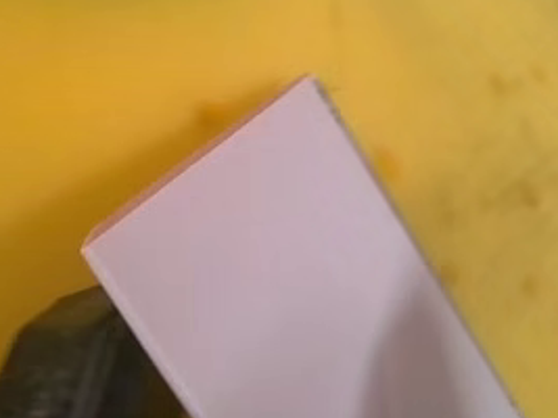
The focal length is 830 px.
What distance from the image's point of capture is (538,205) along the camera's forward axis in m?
0.175

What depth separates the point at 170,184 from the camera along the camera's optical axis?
82 mm

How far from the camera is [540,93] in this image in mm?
193

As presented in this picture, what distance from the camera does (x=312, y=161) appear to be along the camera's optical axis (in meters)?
0.107

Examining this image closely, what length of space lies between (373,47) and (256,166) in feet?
0.221

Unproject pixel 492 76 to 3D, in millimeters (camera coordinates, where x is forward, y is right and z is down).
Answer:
(181, 47, -29)

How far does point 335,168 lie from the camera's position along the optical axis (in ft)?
0.363

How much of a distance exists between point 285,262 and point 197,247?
1.7cm

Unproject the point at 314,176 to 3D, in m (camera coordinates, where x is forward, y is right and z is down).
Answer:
(0.107, 0.005, -0.004)

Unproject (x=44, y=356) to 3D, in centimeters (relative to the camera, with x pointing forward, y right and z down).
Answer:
(7.2, -2.0, 1.3)

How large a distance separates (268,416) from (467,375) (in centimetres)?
4.5

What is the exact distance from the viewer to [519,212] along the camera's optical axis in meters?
0.170

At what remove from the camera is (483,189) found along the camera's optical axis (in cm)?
16.5

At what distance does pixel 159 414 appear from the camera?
0.251 feet

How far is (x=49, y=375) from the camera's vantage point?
0.228ft
